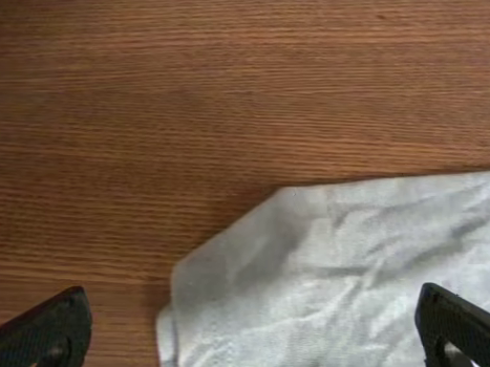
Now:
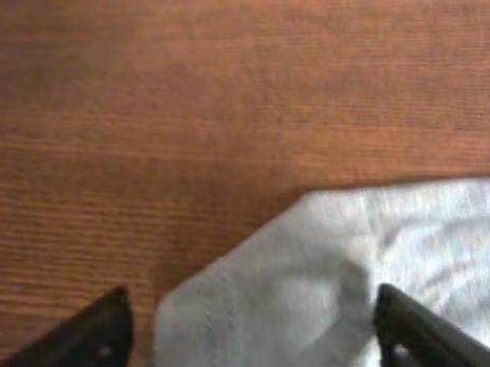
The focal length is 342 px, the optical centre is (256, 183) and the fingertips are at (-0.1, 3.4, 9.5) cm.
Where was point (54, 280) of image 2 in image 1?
[89, 254]
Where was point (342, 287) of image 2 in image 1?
[306, 256]
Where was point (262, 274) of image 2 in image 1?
[248, 245]
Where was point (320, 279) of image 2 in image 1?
[290, 250]
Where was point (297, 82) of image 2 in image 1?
[274, 104]
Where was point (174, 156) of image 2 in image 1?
[181, 160]
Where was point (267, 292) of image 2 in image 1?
[252, 258]
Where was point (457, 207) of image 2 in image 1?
[390, 197]
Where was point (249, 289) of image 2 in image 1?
[239, 256]
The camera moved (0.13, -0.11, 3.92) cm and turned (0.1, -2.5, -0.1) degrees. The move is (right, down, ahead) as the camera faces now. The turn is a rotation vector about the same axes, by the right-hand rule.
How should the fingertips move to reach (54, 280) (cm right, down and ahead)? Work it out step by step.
In image 1: (89, 254)
Lens distortion: small
Without the rotation = (89, 254) rotated by (-0.1, 2.5, 0.1) degrees = (107, 253)
Shift in x = 107 - 54 = 53 px
Pixels from centre = 107 - 256 = -149 px
Depth = (focal length * move right - pixels from centre * move ahead) / shift = (342 * 0.13 - (-149) * 3.92) / 53 = (44.46 - (-584.08)) / 53 = 628.54 / 53 = 11.9 cm
Right of the camera = (x - centre x) * depth / focal length = (54 - 256) * 11.9 / 342 = -7.0 cm
Down from the camera = (y - centre y) * depth / focal length = (280 - 183) * 11.9 / 342 = 3.4 cm
Offset = (right, down, depth) - fingertips = (-7.0, 3.4, 11.9) - (-0.1, 3.4, 9.5) = (-6.9, 0.0, 2.4) cm
Between the fingers? no
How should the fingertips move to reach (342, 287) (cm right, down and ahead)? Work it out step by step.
In image 1: (306, 256)
Lens distortion: small
Without the rotation = (306, 256) rotated by (-0.1, 2.5, 0.1) degrees = (321, 257)
Shift in y = 257 - 287 = -30 px
Pixels from centre = 257 - 183 = 74 px
Depth = (focal length * move down - pixels from centre * move ahead) / shift = (342 * (-0.11) - 74 * 3.92) / (-30) = (-37.62 - 290.08) / (-30) = -327.7 / (-30) = 10.9 cm
Right of the camera = (x - centre x) * depth / focal length = (342 - 256) * 10.9 / 342 = 2.7 cm
Down from the camera = (y - centre y) * depth / focal length = (287 - 183) * 10.9 / 342 = 3.3 cm
Offset = (right, down, depth) - fingertips = (2.7, 3.3, 10.9) - (-0.1, 3.4, 9.5) = (2.8, -0.1, 1.4) cm
Between the fingers? maybe
